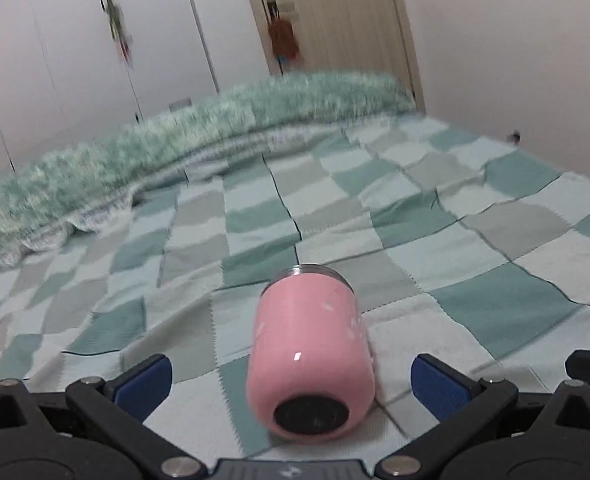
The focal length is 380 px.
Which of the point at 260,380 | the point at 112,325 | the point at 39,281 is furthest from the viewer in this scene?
the point at 39,281

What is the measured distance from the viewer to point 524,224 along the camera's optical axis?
38.1cm

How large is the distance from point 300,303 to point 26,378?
0.364m

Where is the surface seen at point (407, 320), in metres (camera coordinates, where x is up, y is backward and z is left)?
(-0.069, -0.313, -0.098)

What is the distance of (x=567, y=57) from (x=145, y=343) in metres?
1.709

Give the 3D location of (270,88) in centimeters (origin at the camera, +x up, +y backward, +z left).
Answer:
(41.9, -98.6, 6.6)

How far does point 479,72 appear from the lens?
169.3 centimetres

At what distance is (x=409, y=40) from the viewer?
209.5cm

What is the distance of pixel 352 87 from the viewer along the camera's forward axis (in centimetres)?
99.7

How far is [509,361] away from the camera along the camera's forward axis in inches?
9.34

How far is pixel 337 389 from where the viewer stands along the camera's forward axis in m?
0.205

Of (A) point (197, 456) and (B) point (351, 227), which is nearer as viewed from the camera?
(A) point (197, 456)

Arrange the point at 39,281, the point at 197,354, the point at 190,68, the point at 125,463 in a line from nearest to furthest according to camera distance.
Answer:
the point at 125,463, the point at 197,354, the point at 39,281, the point at 190,68

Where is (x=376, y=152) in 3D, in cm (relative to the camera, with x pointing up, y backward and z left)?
(17.0, -70.7, -15.7)

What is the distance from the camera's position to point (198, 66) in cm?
186.8

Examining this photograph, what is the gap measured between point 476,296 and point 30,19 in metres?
2.404

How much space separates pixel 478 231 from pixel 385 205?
0.141m

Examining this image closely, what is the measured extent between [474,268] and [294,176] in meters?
0.447

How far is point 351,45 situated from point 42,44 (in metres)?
1.807

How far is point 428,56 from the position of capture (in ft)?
6.718

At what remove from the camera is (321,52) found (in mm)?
2010

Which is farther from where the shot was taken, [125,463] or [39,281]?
[39,281]

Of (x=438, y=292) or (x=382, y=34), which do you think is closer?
(x=438, y=292)
